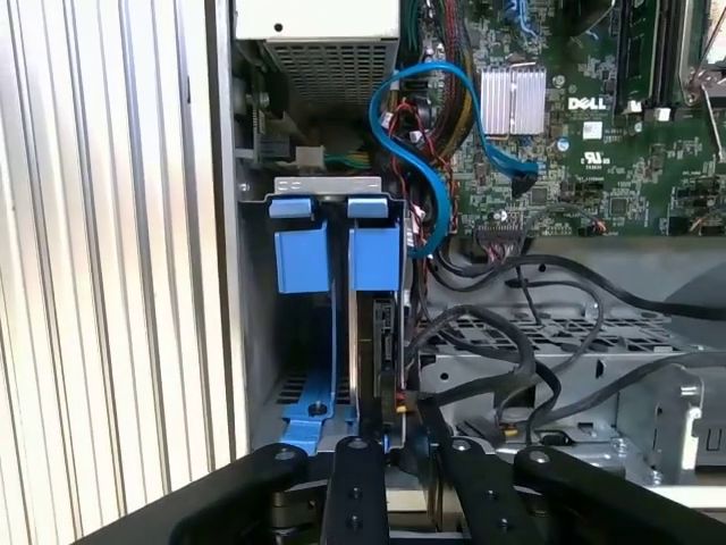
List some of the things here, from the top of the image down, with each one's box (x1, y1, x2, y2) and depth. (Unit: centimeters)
ribbed white metal panel: [0, 0, 234, 544]; 35.9 cm
green motherboard: [451, 0, 726, 236]; 32.0 cm
silver heatsink: [480, 67, 547, 135]; 30.5 cm
black cable: [514, 202, 605, 255]; 32.0 cm
black cable: [434, 237, 459, 275]; 32.7 cm
black cable: [495, 280, 606, 425]; 25.4 cm
black cable: [404, 304, 535, 406]; 24.6 cm
black cable: [530, 352, 726, 426]; 21.9 cm
black cable: [525, 361, 562, 446]; 25.0 cm

